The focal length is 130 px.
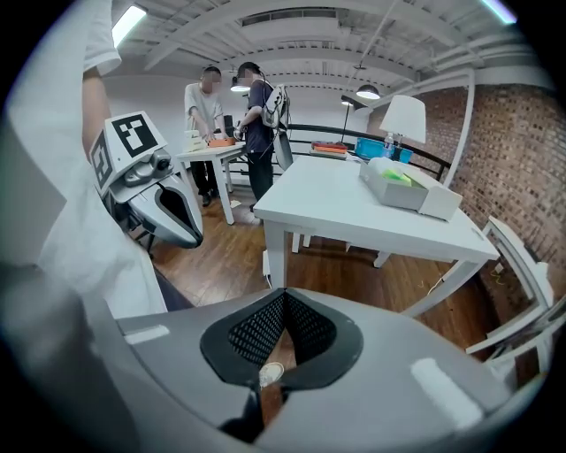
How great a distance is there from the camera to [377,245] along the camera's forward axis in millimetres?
235

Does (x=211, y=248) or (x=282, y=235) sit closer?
(x=282, y=235)

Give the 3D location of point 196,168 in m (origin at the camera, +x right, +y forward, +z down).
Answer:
(-1.263, 1.636, -0.793)

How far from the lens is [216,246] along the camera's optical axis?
3.781ft

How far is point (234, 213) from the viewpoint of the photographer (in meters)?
1.58

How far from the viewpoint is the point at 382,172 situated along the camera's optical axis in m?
0.30

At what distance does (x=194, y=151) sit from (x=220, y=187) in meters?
0.49

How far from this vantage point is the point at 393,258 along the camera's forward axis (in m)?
1.06

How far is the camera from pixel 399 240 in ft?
0.70

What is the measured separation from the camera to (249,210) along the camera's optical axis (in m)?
1.64

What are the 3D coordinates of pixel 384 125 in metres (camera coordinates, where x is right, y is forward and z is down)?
(0.439, 0.426, -0.435)

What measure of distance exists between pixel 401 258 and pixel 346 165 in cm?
117.0

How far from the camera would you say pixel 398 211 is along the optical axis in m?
0.26

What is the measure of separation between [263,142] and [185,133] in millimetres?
793

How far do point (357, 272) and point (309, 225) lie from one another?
39.09 inches

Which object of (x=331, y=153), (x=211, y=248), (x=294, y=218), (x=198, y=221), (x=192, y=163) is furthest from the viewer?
(x=192, y=163)

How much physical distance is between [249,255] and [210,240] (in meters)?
0.46

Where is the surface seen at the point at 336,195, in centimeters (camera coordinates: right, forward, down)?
(12.7, 31.1, -7.0)

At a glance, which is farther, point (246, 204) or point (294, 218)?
point (246, 204)

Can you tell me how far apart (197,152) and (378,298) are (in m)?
1.92

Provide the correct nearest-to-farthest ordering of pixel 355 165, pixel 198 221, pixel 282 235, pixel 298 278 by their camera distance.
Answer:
pixel 198 221 < pixel 282 235 < pixel 355 165 < pixel 298 278

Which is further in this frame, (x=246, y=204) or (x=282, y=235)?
(x=246, y=204)

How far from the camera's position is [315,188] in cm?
33.2
